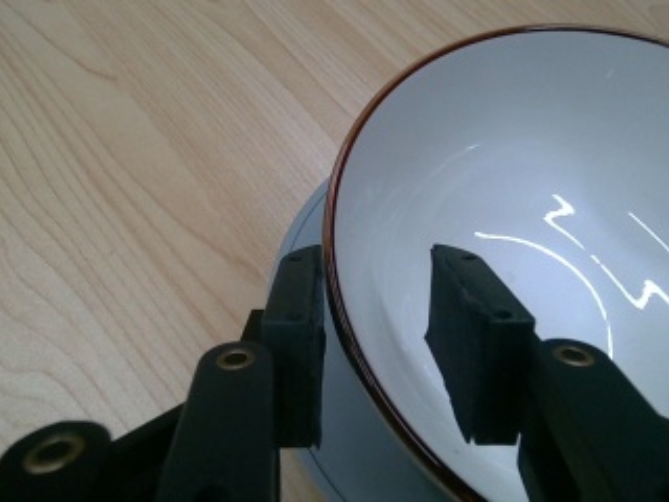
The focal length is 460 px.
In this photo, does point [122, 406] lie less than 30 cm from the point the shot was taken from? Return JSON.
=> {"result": true}
